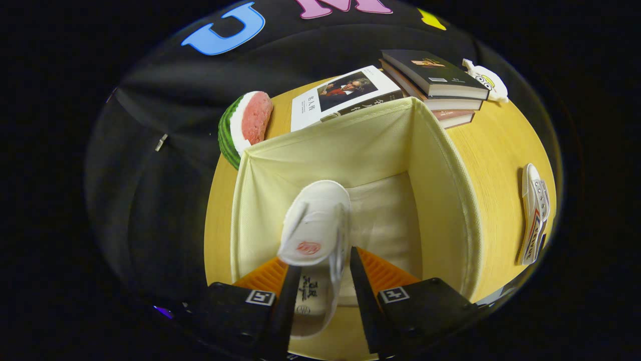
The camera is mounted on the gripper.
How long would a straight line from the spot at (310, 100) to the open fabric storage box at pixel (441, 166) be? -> Around 37 centimeters
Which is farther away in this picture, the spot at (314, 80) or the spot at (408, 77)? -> The spot at (314, 80)
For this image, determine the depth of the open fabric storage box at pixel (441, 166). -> Around 11 centimeters
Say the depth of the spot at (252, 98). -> Around 38 centimeters
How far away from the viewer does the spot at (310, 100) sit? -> Around 36 centimeters
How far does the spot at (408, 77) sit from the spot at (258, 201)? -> Around 39 centimeters
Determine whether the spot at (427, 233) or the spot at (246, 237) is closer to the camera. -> The spot at (246, 237)
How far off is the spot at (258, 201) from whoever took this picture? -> Around 18 centimeters
